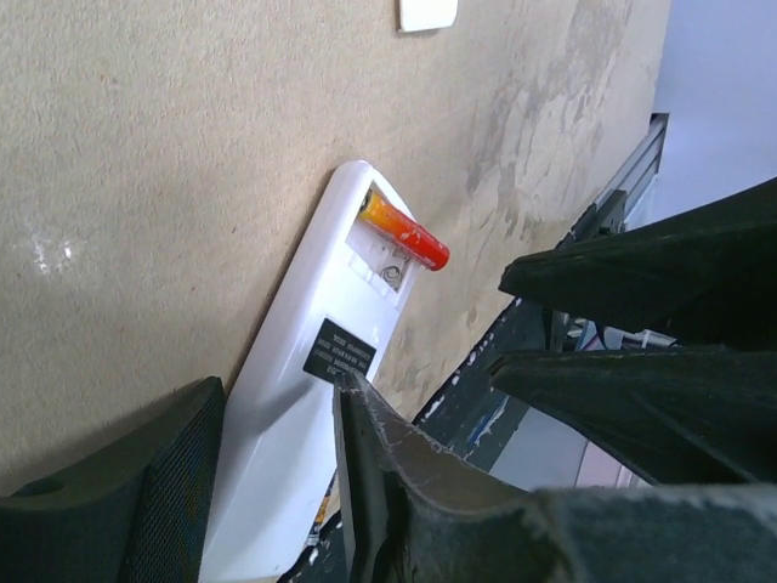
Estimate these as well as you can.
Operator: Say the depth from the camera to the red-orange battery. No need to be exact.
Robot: about 166 mm
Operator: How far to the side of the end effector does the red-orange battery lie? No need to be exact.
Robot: right: 29 mm
